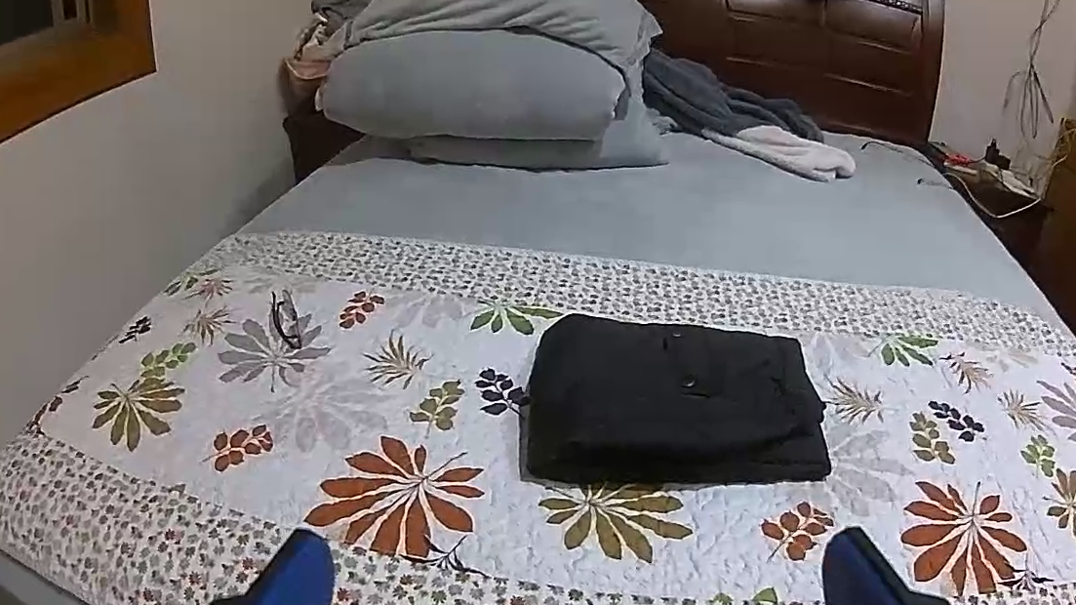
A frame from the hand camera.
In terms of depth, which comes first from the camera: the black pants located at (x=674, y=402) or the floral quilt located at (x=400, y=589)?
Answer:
It looks like the floral quilt is nearer.
